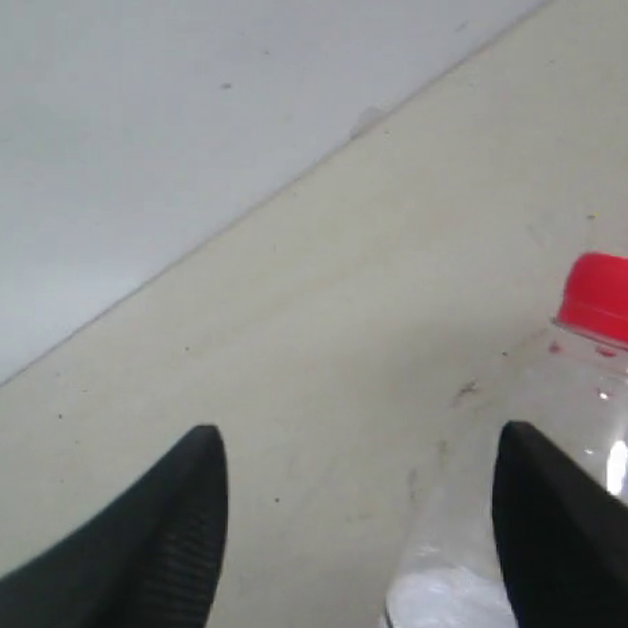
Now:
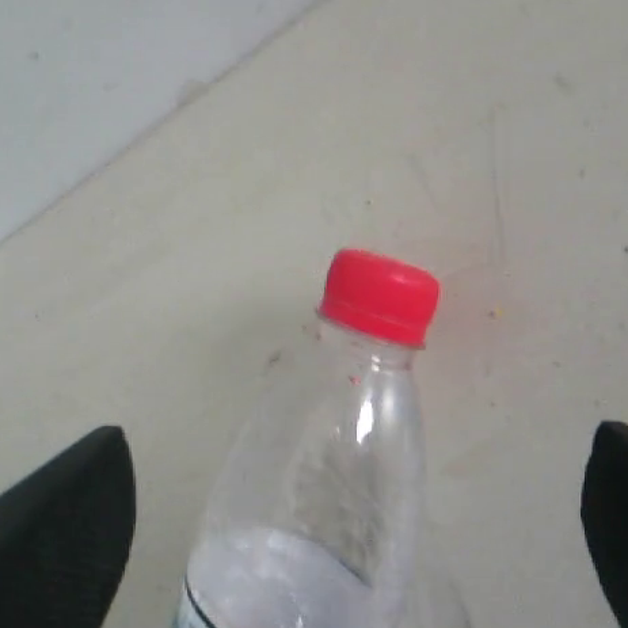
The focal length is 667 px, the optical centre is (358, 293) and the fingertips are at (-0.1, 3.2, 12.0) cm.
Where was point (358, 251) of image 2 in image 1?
[607, 254]
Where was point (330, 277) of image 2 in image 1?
[572, 281]
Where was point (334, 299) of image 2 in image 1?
[581, 304]
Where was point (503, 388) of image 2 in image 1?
out of view
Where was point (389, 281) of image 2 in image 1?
out of view
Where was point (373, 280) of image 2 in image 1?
out of view
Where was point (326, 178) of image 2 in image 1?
[534, 195]
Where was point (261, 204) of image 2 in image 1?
[451, 227]
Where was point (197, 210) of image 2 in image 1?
[374, 237]
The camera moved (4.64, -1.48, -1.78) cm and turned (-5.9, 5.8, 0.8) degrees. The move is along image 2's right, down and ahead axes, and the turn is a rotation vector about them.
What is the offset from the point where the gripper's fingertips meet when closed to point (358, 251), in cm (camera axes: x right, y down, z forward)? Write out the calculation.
Same point in image 1: (607, 254)
Lens distortion: small
Without the rotation = (607, 254) rotated by (5.9, -5.8, -0.8) degrees = (534, 184)
Shift in x = 534 - 358 = 176 px
Pixels from centre = 534 - 358 = 176 px
Depth = (focal length · move right - pixels from centre · move ahead) / shift = (667 · 4.64 - 176 · (-1.78)) / 176 = (3094.88 - (-313.28)) / 176 = 3408.16 / 176 = 19.4 cm
Right of the camera = (x - centre x) · depth / focal length = (358 - 358) · 19.4 / 667 = 0.0 cm
Down from the camera = (y - centre y) · depth / focal length = (251 - 293) · 19.4 / 667 = -1.2 cm
Offset = (right, down, depth) - fingertips = (0.0, -1.2, 19.4) - (-0.1, 3.2, 12.0) = (0.1, -4.4, 7.4) cm
Between the fingers? no
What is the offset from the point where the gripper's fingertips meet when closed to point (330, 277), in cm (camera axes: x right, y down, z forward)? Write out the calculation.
Same point in image 1: (572, 281)
Lens distortion: small
Without the rotation = (572, 281) rotated by (5.9, -5.8, -0.8) degrees = (500, 211)
Shift in x = 500 - 330 = 170 px
Pixels from centre = 500 - 358 = 142 px
Depth = (focal length · move right - pixels from centre · move ahead) / shift = (667 · 4.64 - 142 · (-1.78)) / 170 = (3094.88 - (-252.76)) / 170 = 3347.64 / 170 = 19.7 cm
Right of the camera = (x - centre x) · depth / focal length = (330 - 358) · 19.7 / 667 = -0.8 cm
Down from the camera = (y - centre y) · depth / focal length = (277 - 293) · 19.7 / 667 = -0.5 cm
Offset = (right, down, depth) - fingertips = (-0.8, -0.5, 19.7) - (-0.1, 3.2, 12.0) = (-0.7, -3.7, 7.7) cm
Between the fingers? no
